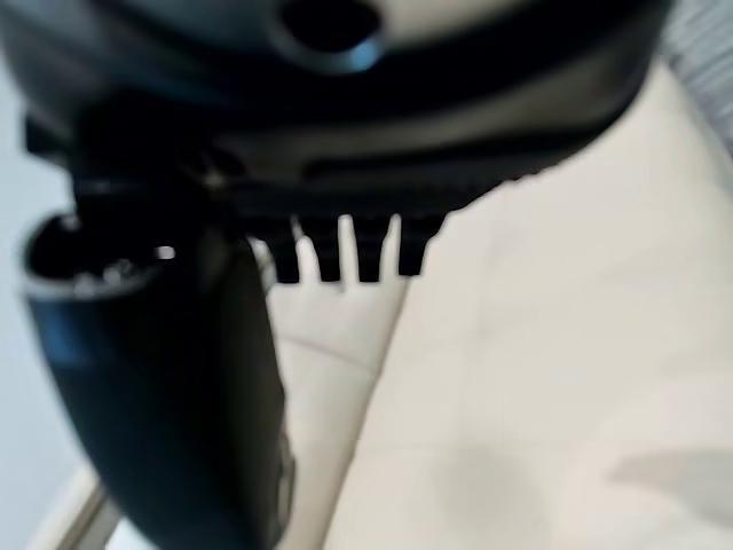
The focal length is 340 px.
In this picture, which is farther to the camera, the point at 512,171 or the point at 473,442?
the point at 473,442

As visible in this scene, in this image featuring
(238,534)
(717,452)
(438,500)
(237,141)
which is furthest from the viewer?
(438,500)

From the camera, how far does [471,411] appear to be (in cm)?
46.9

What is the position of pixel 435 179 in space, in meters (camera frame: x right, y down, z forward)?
(0.013, -0.020, 0.066)

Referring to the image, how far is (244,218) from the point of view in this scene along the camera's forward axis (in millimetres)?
69

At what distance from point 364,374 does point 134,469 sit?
24.38 inches

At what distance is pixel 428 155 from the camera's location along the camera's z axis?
0.200 feet

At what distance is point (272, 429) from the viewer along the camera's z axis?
8.2cm

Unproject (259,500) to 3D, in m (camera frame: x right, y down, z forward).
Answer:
(-0.024, 0.048, 0.078)

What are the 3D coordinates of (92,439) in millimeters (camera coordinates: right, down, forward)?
(-49, 28, 62)

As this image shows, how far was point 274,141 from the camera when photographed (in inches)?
2.10

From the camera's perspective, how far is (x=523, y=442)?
39.4 centimetres

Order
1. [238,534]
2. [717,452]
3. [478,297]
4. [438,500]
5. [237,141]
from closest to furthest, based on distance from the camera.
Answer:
[237,141] < [238,534] < [717,452] < [438,500] < [478,297]

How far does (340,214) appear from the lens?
0.244 ft

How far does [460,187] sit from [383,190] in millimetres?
16

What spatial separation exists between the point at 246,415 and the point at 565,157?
0.080 meters

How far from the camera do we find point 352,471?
1.876 ft

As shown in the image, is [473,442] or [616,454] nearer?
[616,454]

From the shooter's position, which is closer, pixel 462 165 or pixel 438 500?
pixel 462 165

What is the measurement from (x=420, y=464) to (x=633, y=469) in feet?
0.843

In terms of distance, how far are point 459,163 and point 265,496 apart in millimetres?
83

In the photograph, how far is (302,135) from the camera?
54 mm

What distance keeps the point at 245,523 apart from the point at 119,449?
0.105 feet
